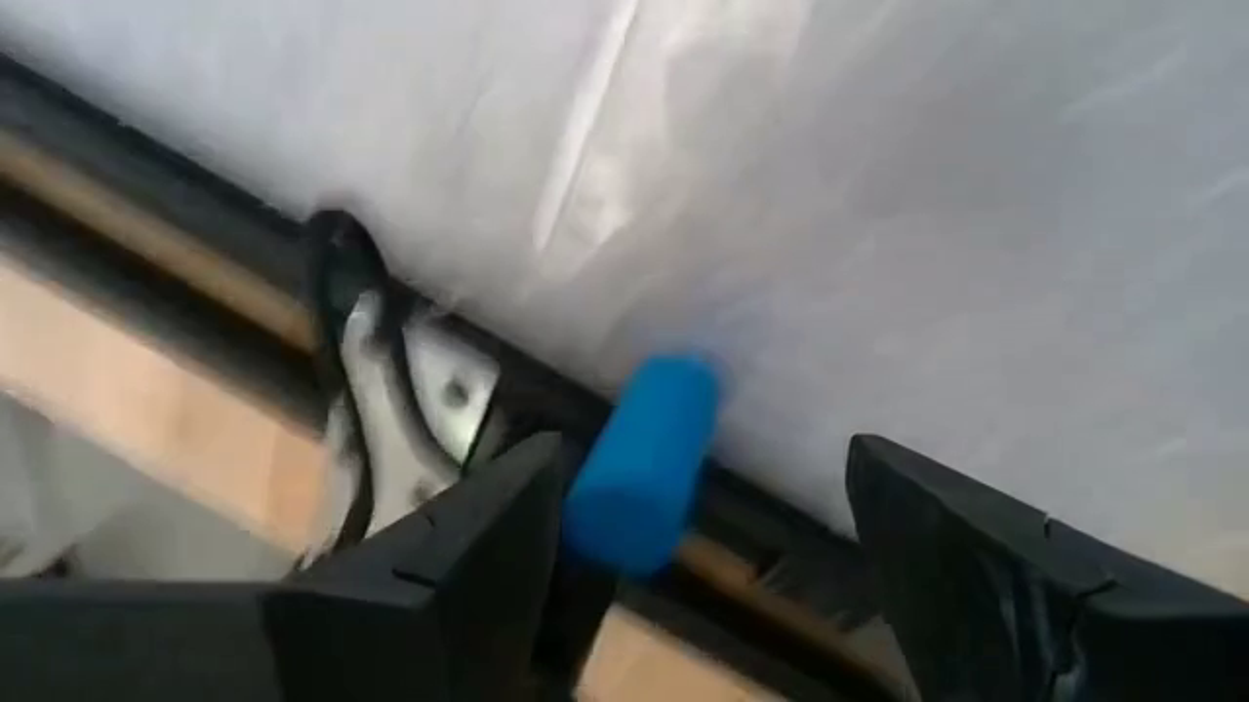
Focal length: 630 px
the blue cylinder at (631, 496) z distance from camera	15.5 centimeters
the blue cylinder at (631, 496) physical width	2.8 centimeters
